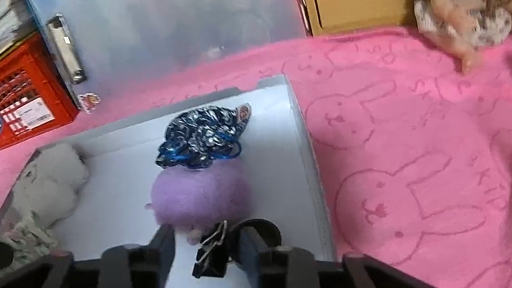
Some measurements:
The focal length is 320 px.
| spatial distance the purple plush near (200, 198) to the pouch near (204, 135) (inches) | 2.3 |
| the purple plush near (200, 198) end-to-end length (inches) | 2.7 |
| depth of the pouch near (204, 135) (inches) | 9.7 |
